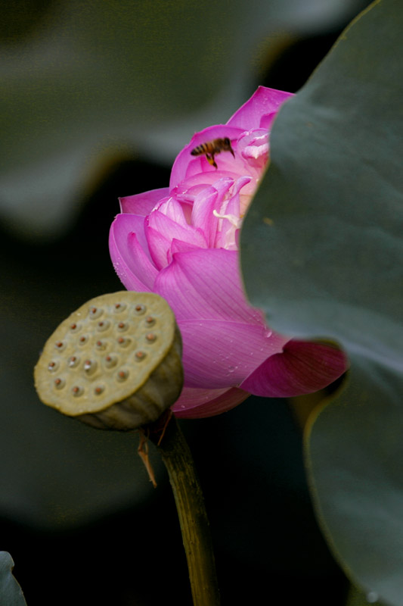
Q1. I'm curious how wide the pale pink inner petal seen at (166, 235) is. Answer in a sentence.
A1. The physical width of the pale pink inner petal seen at (166, 235) comes out to 26 millimetres.

